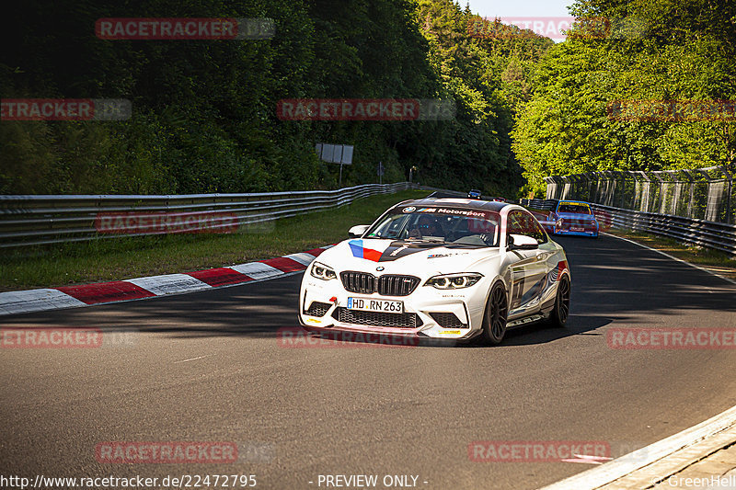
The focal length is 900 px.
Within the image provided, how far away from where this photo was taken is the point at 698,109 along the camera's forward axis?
151 ft

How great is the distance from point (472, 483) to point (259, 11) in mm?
36694

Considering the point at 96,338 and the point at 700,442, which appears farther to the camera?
the point at 96,338

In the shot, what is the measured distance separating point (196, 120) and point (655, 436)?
30.3 metres

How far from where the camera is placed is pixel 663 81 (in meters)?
50.1

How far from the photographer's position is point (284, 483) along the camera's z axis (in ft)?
15.0

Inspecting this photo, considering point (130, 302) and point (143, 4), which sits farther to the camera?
point (143, 4)

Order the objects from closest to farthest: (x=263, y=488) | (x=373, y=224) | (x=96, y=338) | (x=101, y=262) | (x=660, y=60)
(x=263, y=488) < (x=96, y=338) < (x=373, y=224) < (x=101, y=262) < (x=660, y=60)

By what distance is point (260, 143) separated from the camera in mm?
39562

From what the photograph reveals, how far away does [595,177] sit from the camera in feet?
190

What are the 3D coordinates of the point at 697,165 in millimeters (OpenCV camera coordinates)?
(17387, -4219, 47344)

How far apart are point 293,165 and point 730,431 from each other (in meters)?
39.3

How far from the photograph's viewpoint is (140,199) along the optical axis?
18.2 metres

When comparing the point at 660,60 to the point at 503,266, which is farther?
the point at 660,60

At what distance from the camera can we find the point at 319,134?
205 feet

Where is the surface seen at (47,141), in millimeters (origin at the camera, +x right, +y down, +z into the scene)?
(-7051, -2286, 19750)

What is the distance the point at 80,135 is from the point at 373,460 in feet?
60.3

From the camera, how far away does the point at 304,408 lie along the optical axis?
6.18m

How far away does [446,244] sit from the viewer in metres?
9.67

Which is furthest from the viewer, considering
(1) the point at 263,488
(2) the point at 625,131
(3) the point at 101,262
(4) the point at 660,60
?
(2) the point at 625,131

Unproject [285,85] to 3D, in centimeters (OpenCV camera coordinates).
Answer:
(-426, -824, 4647)

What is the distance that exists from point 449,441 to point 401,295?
3300 mm

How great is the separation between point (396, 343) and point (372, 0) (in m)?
60.5
